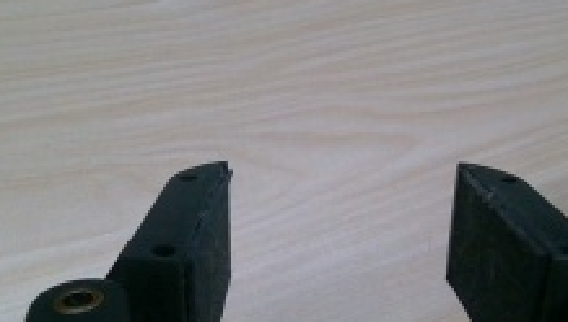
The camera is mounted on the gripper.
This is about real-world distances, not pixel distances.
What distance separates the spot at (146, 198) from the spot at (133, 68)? 7.1 centimetres.
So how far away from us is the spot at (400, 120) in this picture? 25.4 centimetres.
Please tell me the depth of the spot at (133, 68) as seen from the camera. 25.2 centimetres.
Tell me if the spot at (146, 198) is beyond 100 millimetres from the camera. Yes.
